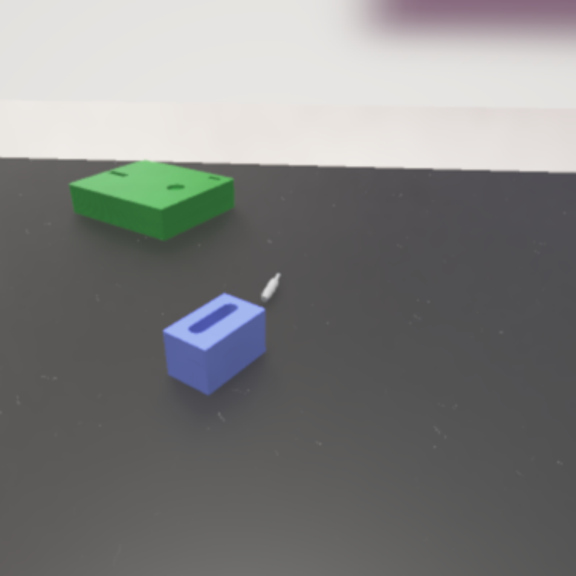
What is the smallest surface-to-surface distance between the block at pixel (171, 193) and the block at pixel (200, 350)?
22.1cm
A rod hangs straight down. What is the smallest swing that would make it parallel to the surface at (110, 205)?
0 deg
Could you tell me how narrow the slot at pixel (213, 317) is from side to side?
1.4cm
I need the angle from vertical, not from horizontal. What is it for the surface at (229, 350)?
0 deg
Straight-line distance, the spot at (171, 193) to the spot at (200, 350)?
34.4cm
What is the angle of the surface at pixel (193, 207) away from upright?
1 deg
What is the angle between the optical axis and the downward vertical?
61 deg
